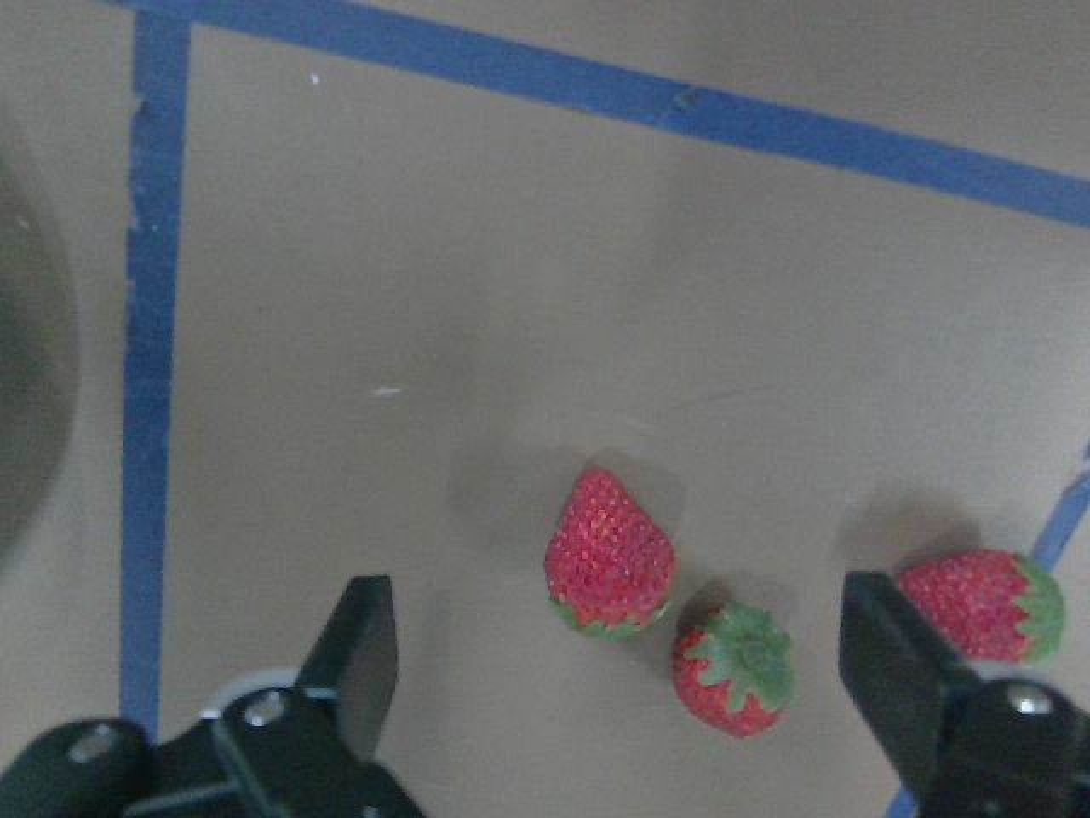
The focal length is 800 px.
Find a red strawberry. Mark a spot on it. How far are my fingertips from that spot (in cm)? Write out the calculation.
Where the fingertips would meet: pixel (616, 600), depth ≈ 15.9 cm
Red strawberry: pixel (607, 558), depth ≈ 17.9 cm
Ahead = object depth − fingertip depth = 17.9 − 15.9 = 2.0 cm
Right of the fingertips ≈ -0.1 cm
Down from the fingertips ≈ -0.5 cm
Total distance = √(ahead² + right² + down²) = √(2.0² + (-0.1)² + (-0.5)²) = 2.1 cm
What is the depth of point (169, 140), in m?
0.155
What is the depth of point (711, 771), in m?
0.247
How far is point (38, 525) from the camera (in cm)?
18.4
